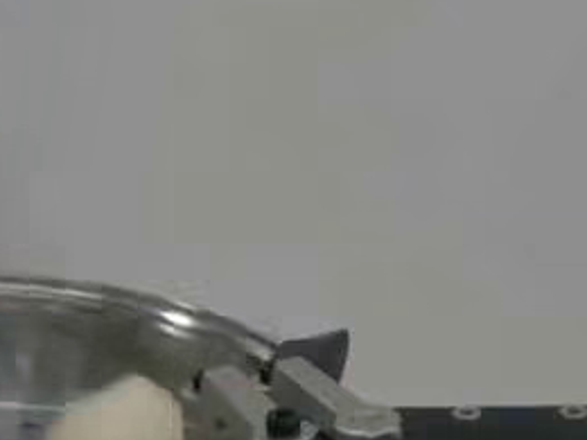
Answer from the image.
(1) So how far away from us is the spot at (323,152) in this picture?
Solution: Roughly 71.8 cm.
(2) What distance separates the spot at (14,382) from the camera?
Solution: Looks like 46.2 cm.
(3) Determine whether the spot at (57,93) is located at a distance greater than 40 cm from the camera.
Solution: yes
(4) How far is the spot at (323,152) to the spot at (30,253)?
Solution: roughly 34.8 cm
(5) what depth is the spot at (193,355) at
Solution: Maybe 44.4 cm.
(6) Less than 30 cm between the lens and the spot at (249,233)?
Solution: no
